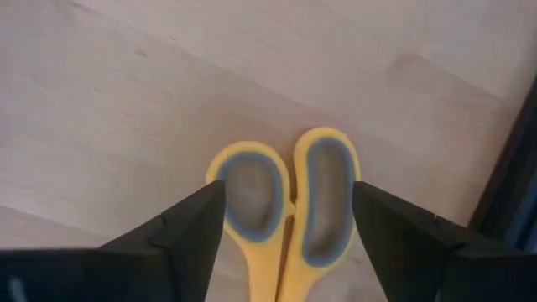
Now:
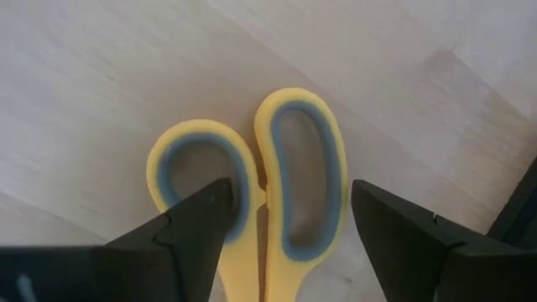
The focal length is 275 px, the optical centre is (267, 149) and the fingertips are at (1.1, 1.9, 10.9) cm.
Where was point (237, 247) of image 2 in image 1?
[263, 253]
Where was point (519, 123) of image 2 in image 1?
[488, 102]
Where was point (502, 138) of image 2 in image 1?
[475, 118]
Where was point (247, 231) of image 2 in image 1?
[274, 239]
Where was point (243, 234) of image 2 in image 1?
[270, 241]
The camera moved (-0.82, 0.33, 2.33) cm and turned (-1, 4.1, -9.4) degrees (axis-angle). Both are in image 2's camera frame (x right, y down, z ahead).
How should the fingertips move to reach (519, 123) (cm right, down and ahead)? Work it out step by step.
Match in image 1: (488, 102)
Lens distortion: small
Without the rotation = (488, 102) rotated by (1, -4.1, 9.4) degrees = (462, 133)
Parallax in x = 462 − 519 = -57 px
Pixels from centre = 462 − 267 = 195 px
Depth = (focal length × move right − pixels from centre × move ahead) ÷ parallax = (275 × (-0.82) − 195 × 2.33) ÷ (-57) = (-225.5 − 454.35) ÷ (-57) = -679.85 ÷ (-57) = 11.9 cm
Right of the camera ≈ 11.1 cm
Down from the camera ≈ -1.1 cm
From the fingertips = (right, down, depth) − fingertips = (11.1, -1.1, 11.9) − (1.1, 1.9, 10.9) = (10.0, -3.0, 1.0) cm
Between the fingers? no
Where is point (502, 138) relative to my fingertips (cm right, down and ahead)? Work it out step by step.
Match in image 1: (475, 118)
Lens distortion: small
Without the rotation = (475, 118) rotated by (1, -4.1, 9.4) degrees = (448, 146)
Parallax in x = 448 − 502 = -54 px
Pixels from centre = 448 − 267 = 181 px
Depth = (focal length × move right − pixels from centre × move ahead) ÷ parallax = (275 × (-0.82) − 181 × 2.33) ÷ (-54) = (-225.5 − 421.73) ÷ (-54) = -647.23 ÷ (-54) = 12.0 cm
Right of the camera = (x − centre x) × depth ÷ focal length = (502 − 267) × 12.0 ÷ 275 = 10.3 cm
Down from the camera = (y − centre y) × depth ÷ focal length = (138 − 149) × 12.0 ÷ 275 = -0.5 cm
From the fingertips = (right, down, depth) − fingertips = (10.3, -0.5, 12.0) − (1.1, 1.9, 10.9) = (9.2, -2.4, 1.1) cm
Between the fingers? no
